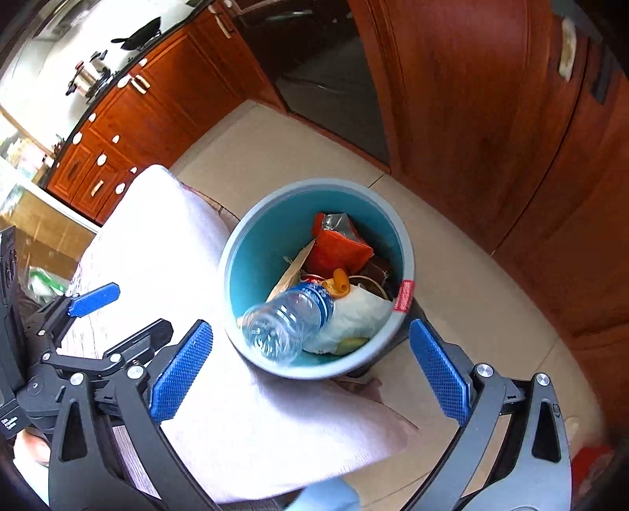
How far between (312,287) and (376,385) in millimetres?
421

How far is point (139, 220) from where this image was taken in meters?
0.352

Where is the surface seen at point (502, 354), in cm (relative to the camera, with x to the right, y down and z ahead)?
(49.0, 25.7, 44.1)

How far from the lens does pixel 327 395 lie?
0.305 metres

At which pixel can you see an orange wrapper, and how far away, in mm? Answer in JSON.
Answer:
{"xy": [338, 252], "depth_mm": 347}

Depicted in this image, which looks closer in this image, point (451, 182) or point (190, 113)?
point (451, 182)

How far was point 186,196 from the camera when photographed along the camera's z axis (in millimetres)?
456

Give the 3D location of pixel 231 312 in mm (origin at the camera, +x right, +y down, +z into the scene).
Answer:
(-96, 70, 276)

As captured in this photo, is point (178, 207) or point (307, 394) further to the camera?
point (178, 207)

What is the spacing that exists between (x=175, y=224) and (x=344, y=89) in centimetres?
50.8

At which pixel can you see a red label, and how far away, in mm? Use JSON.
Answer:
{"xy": [405, 295], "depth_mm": 213}

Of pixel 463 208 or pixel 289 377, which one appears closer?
pixel 289 377

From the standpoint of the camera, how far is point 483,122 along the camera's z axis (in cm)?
26.6

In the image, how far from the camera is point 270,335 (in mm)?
228

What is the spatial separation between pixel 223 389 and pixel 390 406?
0.501 metres

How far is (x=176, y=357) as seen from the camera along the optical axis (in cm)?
7.5

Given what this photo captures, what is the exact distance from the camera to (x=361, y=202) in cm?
29.2

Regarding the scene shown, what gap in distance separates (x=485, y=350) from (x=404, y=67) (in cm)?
65.5

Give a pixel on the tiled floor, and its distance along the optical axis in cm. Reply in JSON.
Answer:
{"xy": [452, 275], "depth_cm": 57.4}

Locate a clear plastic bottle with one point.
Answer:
(287, 320)

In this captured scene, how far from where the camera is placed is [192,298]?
0.825 ft
